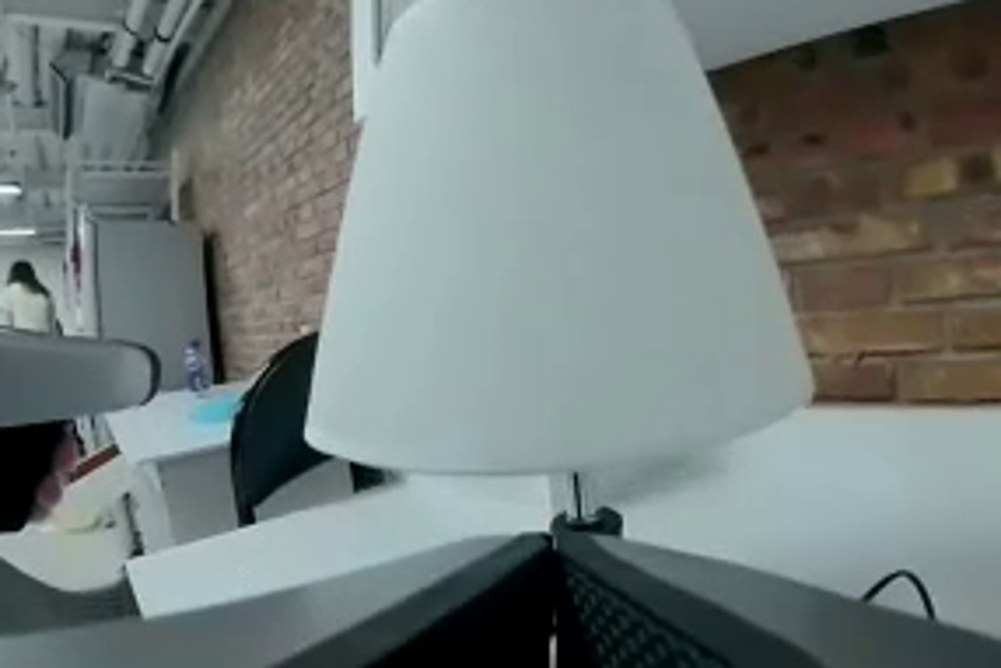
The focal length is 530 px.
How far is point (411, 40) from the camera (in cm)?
18.5
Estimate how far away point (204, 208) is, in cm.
234.4
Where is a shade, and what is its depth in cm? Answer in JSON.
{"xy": [554, 292], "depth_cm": 15.0}
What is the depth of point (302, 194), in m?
1.543
